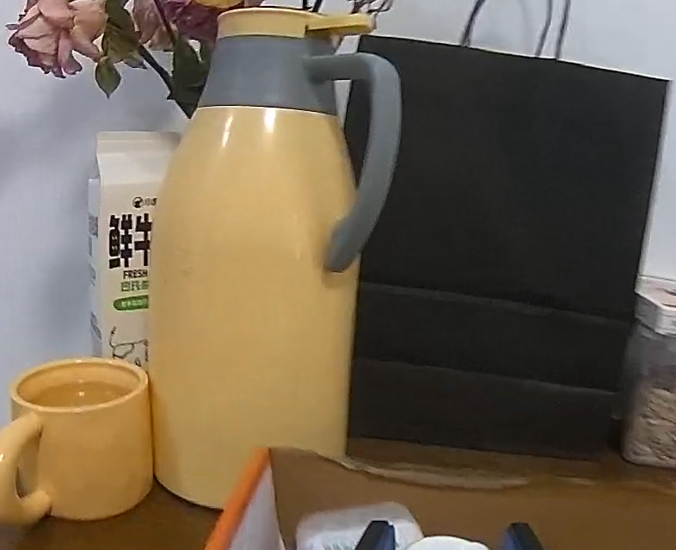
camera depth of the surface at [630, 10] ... 0.55 m.
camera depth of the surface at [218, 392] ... 0.38 m.
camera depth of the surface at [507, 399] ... 0.51 m.
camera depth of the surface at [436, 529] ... 0.33 m.
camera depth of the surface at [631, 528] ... 0.31 m.
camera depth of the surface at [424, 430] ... 0.52 m.
